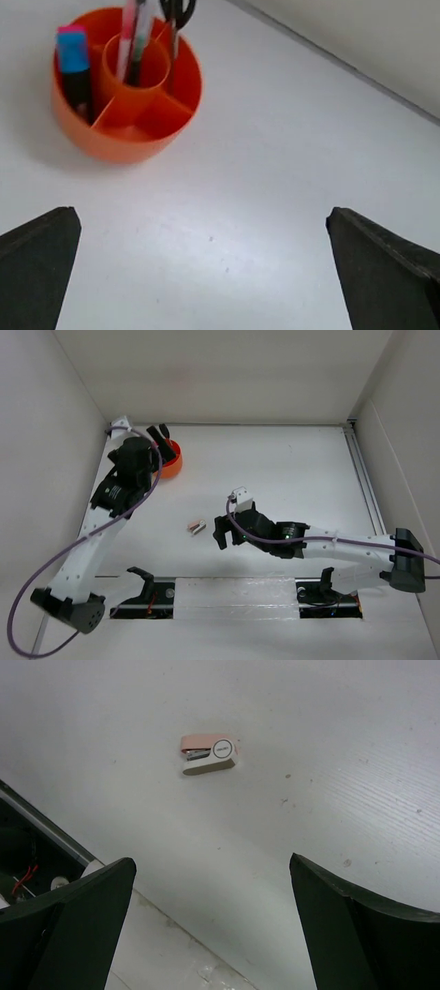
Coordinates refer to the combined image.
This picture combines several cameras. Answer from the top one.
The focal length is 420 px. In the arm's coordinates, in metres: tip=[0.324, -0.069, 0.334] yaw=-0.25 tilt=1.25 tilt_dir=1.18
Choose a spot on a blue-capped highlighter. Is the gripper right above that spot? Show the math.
Blue-capped highlighter: pixel (72, 51)
Spot straight below the gripper: (90, 280)
Offset right in the picture ≈ -0.047 m
Offset up in the picture ≈ 0.189 m
Picture right, in the arm's axes = (cos(yaw), sin(yaw)) = (cos(-0.25), sin(-0.25)) = (0.969, -0.247)
Picture up, in the arm's axes = (-sin(yaw), cos(yaw)) = (0.247, 0.969)
Move = offset right × picture right + offset up × picture up = -0.047 × (0.969, -0.247) + 0.189 × (0.247, 0.969) = (0.001, 0.195) m
New position = tip + move = (0.324, -0.069) + (0.001, 0.195) = (0.325, 0.126) m
Length of the move = √(0.001² + 0.195²) = 0.195 m
Lined up (within 0.02 m)? 0.195 ≥ 0.02, so no
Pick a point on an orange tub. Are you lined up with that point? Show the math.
Orange tub: pixel (127, 110)
Spot straight below the gripper: (90, 280)
Offset right in the picture ≈ 0.013 m
Offset up in the picture ≈ 0.161 m
Picture right, in the arm's axes = (cos(yaw), sin(yaw)) = (cos(-0.25), sin(-0.25)) = (0.969, -0.247)
Picture up, in the arm's axes = (-sin(yaw), cos(yaw)) = (0.247, 0.969)
Move = offset right × picture right + offset up × picture up = 0.013 × (0.969, -0.247) + 0.161 × (0.247, 0.969) = (0.052, 0.153) m
New position = tip + move = (0.324, -0.069) + (0.052, 0.153) = (0.376, 0.084) m
Length of the move = √(0.052² + 0.153²) = 0.162 m
Lined up (within 0.02 m)? 0.162 ≥ 0.02, so no
